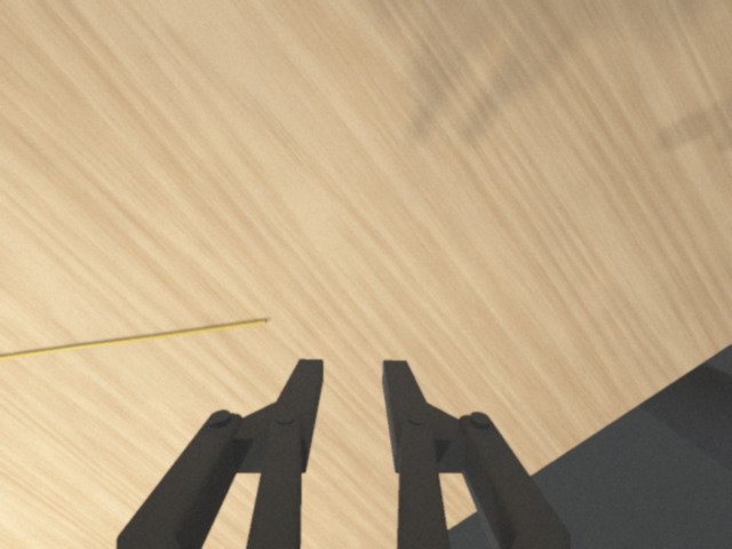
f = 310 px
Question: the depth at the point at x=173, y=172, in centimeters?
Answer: Around 20.1cm.

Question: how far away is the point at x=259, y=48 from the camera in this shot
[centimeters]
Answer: It's 18.7cm away.

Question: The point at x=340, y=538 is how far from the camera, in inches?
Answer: Maybe 10.8in.

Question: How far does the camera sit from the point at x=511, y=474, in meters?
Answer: I'd estimate 0.060m.

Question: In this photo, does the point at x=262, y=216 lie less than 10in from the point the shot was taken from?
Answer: Yes.

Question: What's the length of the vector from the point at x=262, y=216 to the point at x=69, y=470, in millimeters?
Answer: ~259mm

